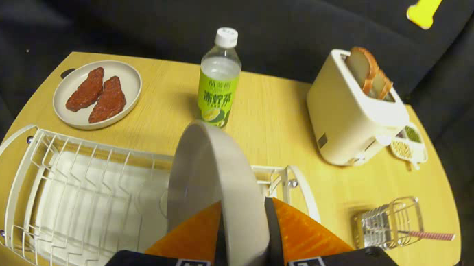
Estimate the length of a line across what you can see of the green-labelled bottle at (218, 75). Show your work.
Physical size ≈ 5.7 cm
Endpoints: (200, 71), (237, 81)
Size in the image = sqrt((237 - 200)^2 + (81 - 71)^2) = 38 px
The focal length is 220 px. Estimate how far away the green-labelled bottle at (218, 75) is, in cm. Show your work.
Depth = focal length * physical size / size in the image = 220 * 5.7 / 38 = 33.0 cm
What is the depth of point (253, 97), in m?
0.51
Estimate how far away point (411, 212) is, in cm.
35.9
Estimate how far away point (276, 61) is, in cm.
64.1
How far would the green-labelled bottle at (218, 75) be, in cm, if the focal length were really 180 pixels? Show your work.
Depth = focal length * physical size / size in the image = 180 * 5.7 / 38 = 27.0 cm
